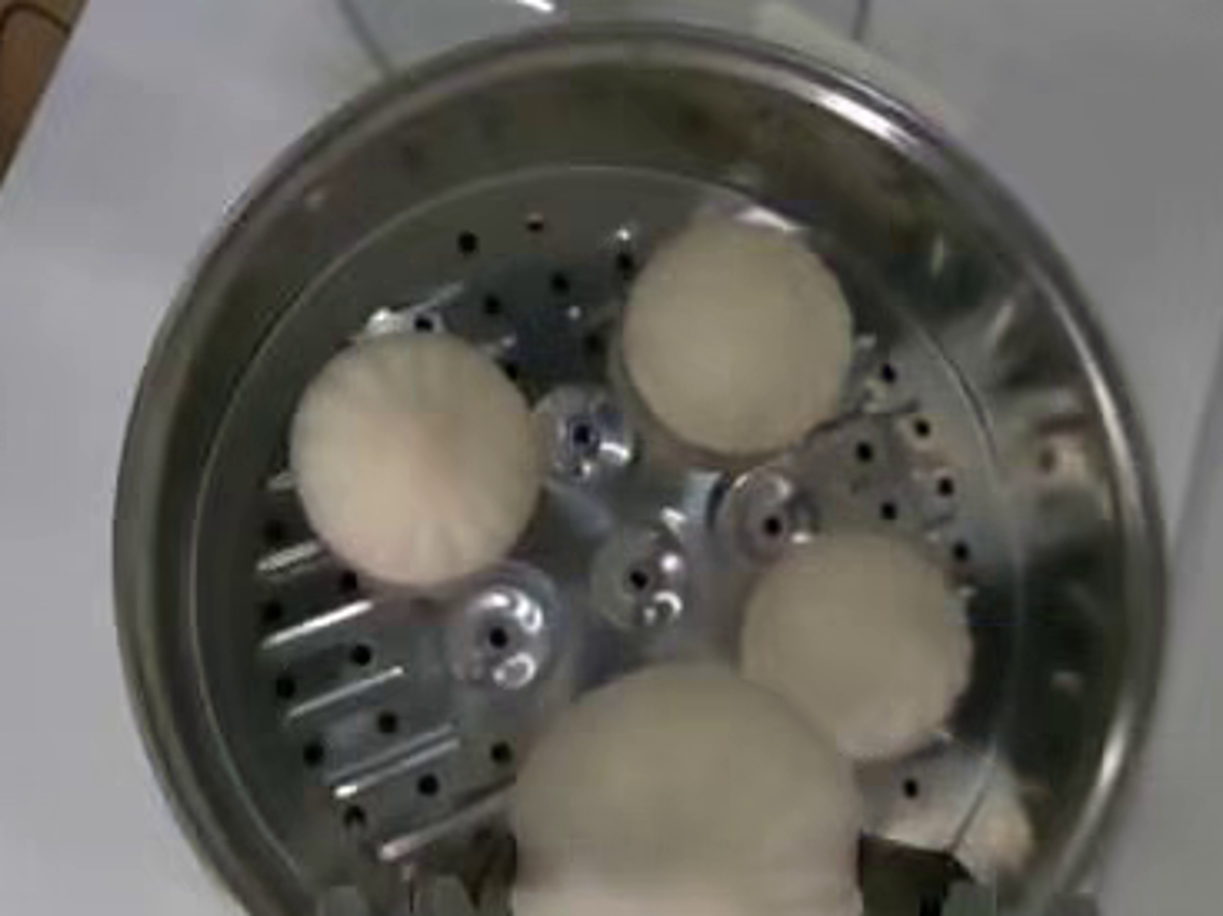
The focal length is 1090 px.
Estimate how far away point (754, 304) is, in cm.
33.6
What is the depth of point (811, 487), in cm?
37.2
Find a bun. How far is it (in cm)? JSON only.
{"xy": [684, 811], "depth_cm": 22.6}
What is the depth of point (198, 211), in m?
0.492
